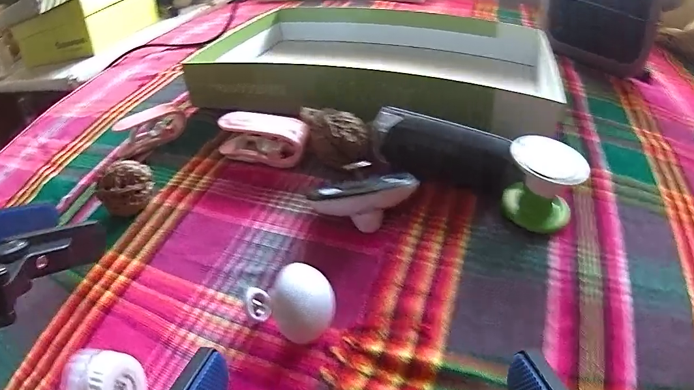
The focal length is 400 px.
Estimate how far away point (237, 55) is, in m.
0.29
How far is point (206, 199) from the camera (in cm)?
18.8
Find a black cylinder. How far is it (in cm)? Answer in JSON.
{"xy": [439, 151], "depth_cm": 17.8}
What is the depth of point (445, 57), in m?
0.30
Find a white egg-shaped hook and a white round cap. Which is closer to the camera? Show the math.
White egg-shaped hook: pixel (302, 301), depth ≈ 12.1 cm
White round cap: pixel (107, 389), depth ≈ 9.6 cm
Compare the depths: 9.6 < 12.1
Closer: white round cap
